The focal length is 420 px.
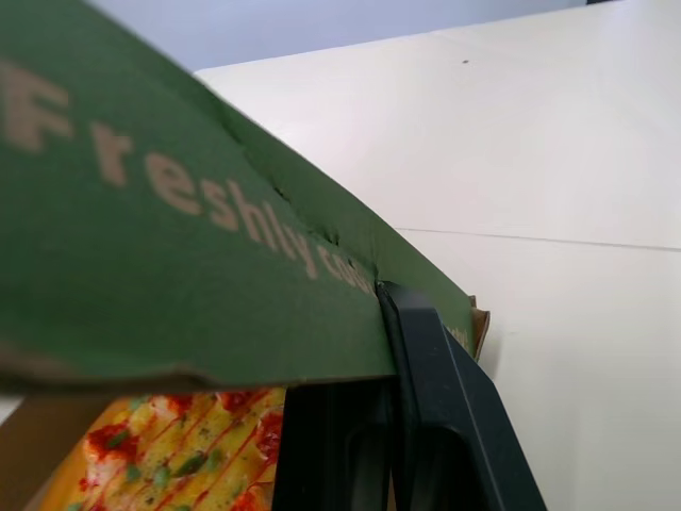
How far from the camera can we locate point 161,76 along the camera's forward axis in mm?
57

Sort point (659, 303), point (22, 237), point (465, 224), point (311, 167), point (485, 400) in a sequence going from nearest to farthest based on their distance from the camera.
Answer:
1. point (22, 237)
2. point (485, 400)
3. point (311, 167)
4. point (659, 303)
5. point (465, 224)

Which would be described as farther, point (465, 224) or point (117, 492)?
point (465, 224)

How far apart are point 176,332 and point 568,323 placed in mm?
224

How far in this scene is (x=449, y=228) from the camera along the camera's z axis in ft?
0.97

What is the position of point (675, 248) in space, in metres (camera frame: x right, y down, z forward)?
(0.187, -0.004, 0.229)

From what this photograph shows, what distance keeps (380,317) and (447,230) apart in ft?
0.77

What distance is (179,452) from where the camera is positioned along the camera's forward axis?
0.751 ft

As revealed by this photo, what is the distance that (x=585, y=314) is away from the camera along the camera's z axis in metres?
0.22

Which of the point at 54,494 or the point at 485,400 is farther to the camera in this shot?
the point at 54,494

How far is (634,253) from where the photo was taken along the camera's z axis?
0.23m

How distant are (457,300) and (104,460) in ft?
0.72

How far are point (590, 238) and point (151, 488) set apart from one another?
0.29m

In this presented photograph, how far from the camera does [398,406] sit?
0.06 metres

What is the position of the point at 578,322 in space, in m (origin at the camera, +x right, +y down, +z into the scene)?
(0.126, 0.035, 0.218)

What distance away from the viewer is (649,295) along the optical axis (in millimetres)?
215

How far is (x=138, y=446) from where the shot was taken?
23.8 cm

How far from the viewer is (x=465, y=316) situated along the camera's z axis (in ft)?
0.59

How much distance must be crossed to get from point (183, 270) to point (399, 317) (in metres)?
0.04

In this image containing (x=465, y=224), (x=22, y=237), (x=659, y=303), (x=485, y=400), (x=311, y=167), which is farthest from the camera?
(x=465, y=224)

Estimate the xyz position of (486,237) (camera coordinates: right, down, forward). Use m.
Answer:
(0.098, -0.012, 0.278)
